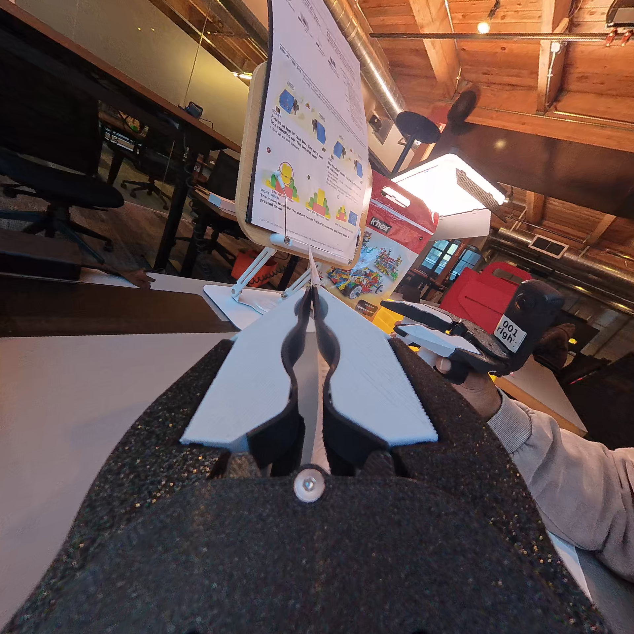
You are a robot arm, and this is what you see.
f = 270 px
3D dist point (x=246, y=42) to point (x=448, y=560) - 211.6 inches
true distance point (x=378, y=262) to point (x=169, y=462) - 26.3 inches
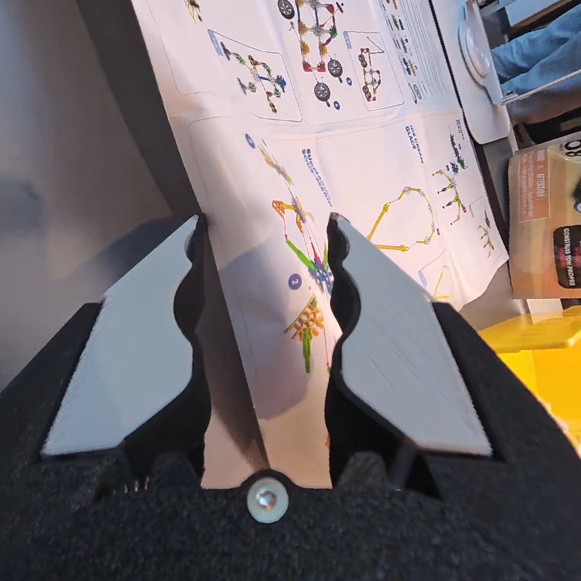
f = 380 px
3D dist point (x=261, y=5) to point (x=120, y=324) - 9.4 inches
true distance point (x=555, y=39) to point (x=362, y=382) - 70.1 inches
